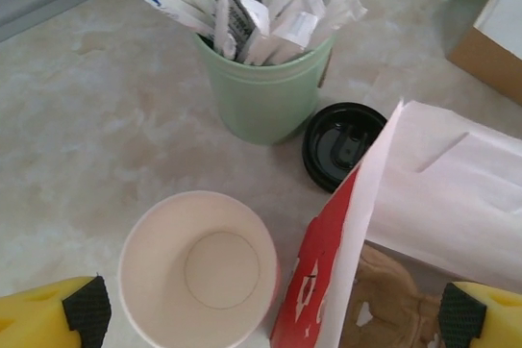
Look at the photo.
Question: Quick check: fingertips to the brown cardboard carrier near (393, 336), along the approach axis, how far?
A: 15.2 centimetres
B: 6.6 centimetres
C: 10.0 centimetres
D: 4.3 centimetres
Answer: A

Question: I want to know how far the empty cream cup near (201, 273) is from the camera.
A: 30.6 centimetres
B: 67.2 centimetres
C: 6.3 centimetres
D: 13.9 centimetres
Answer: A

Question: What distance along the pointing axis separates the jaws from the loose black lid near (340, 143)?
A: 27.1 centimetres
B: 17.1 centimetres
Answer: A

Question: From the jaws, how far left or right is the empty cream cup near (201, 273)?
A: right 5.9 centimetres
B: left 5.9 centimetres
Answer: B

Question: To get my fingers lined up with the brown cardboard carrier near (393, 336), which way and how far do I move sideways?
A: left 10.2 centimetres
B: right 10.2 centimetres
Answer: B

Question: Should the TCP slide left or right to align with the loose black lid near (340, 143)?
A: left
B: right
Answer: B

